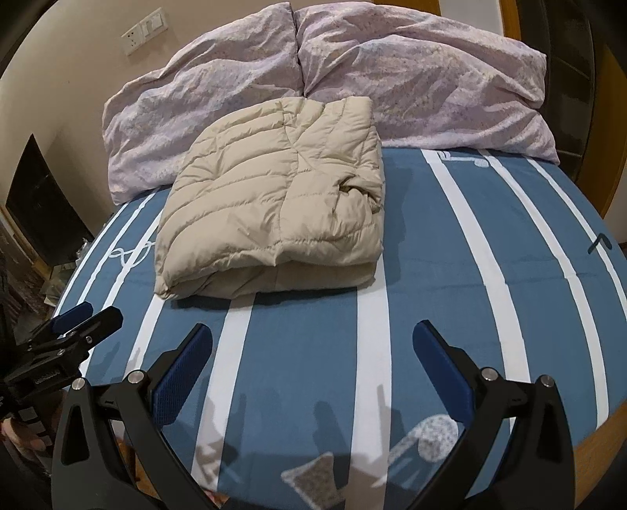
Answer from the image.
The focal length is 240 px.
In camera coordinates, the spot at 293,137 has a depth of 11 inches.
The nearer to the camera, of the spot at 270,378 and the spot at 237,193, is the spot at 270,378.
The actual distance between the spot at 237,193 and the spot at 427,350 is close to 8 inches.
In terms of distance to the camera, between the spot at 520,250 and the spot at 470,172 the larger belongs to the spot at 470,172.
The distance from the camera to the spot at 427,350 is 4 inches.
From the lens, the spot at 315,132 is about 11 inches away.
